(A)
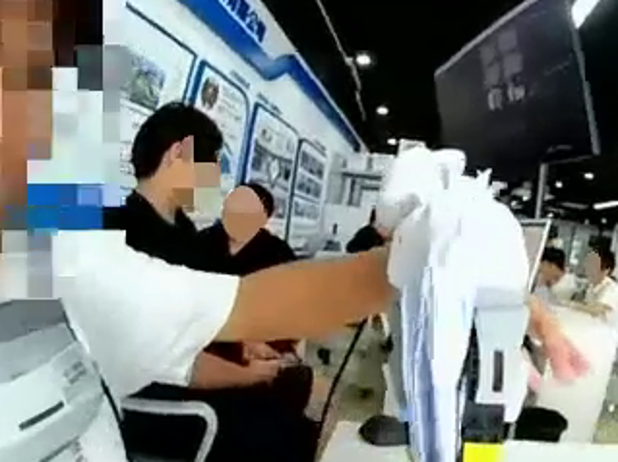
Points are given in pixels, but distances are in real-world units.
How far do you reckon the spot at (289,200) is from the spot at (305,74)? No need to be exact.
approx. 1.2m
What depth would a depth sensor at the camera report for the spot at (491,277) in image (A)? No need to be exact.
approx. 0.2m
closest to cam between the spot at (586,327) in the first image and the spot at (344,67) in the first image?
the spot at (586,327) in the first image
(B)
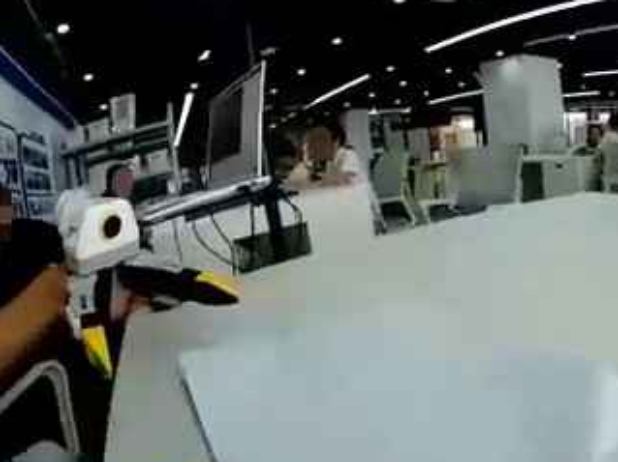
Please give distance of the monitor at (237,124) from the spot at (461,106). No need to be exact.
approx. 5.6m
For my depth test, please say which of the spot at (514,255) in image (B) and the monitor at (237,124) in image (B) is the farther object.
the monitor at (237,124) in image (B)
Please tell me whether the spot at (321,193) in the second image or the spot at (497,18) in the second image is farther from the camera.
the spot at (497,18) in the second image
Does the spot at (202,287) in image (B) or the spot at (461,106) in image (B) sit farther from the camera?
the spot at (461,106) in image (B)
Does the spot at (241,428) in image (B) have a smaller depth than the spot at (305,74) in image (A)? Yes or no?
yes
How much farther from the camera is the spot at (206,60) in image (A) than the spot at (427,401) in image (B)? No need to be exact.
1.9m
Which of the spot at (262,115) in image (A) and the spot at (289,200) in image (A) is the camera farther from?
the spot at (289,200) in image (A)
